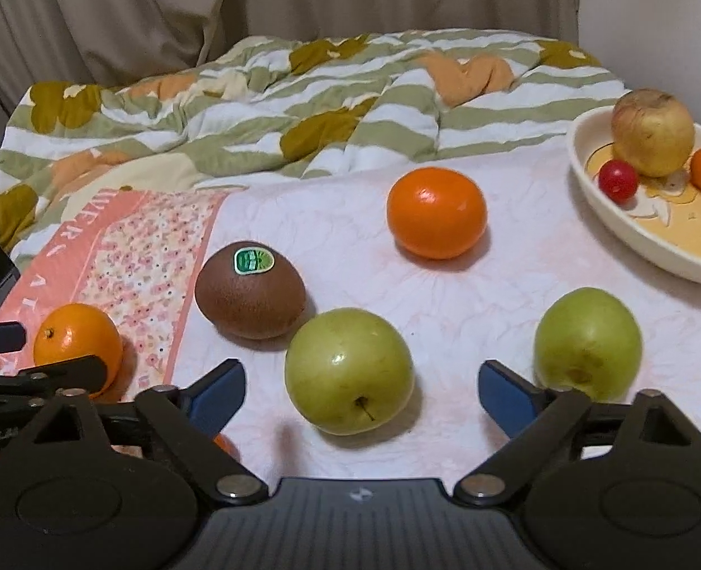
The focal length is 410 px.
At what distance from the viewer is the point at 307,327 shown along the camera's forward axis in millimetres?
169

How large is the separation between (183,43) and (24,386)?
134.7cm

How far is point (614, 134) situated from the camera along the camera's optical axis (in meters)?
0.256

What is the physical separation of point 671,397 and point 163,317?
0.971ft

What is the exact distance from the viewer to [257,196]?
1.026 feet

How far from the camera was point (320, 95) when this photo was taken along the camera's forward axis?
0.809 meters

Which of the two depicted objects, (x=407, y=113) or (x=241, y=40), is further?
(x=241, y=40)

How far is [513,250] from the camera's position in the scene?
0.783 ft

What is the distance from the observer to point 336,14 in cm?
115.6

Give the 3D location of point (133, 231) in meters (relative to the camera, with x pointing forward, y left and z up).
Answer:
(0.311, 0.180, 0.042)

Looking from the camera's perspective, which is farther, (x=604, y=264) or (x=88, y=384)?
(x=604, y=264)

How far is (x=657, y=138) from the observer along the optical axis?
22.0 cm

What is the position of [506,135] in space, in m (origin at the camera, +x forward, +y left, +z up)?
(0.661, -0.273, 0.259)

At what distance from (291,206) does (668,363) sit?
0.265m

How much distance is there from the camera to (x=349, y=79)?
33.77 inches

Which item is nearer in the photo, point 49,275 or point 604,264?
point 604,264

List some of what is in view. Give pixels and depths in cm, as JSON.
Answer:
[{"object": "yellowish apple", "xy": [652, 133], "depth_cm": 22.1}]

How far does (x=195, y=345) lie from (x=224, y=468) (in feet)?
0.579
